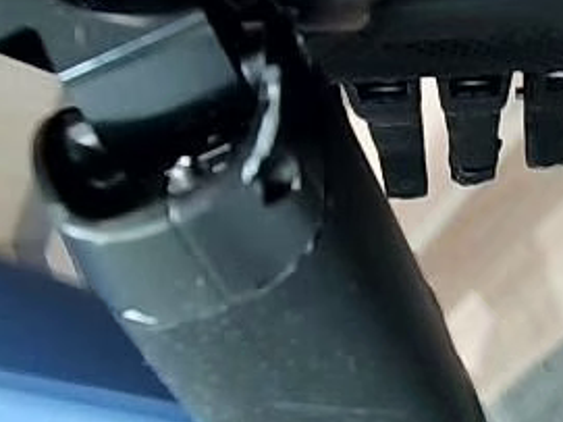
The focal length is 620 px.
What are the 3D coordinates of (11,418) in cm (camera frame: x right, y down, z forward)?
(-5.3, 4.2, 13.7)

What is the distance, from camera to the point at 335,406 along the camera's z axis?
0.246 feet

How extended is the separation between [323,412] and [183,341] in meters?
0.019

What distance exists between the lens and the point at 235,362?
0.072m

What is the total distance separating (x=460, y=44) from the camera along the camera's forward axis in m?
0.068

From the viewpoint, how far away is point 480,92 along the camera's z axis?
11.3 centimetres

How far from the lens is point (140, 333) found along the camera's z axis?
7.1 cm

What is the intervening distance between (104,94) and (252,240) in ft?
0.062

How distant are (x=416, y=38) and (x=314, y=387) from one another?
0.041 metres

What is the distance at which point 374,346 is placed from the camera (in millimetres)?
72

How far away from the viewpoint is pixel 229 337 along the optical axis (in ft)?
0.229

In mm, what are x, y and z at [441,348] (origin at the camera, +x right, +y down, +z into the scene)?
(21, 18, 80)

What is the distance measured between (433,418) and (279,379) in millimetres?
22

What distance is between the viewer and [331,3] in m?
0.059

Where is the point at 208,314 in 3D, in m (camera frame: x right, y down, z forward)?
(-0.007, 0.011, 0.068)

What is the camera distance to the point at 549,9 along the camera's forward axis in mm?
58

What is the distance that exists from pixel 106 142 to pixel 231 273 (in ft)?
0.057
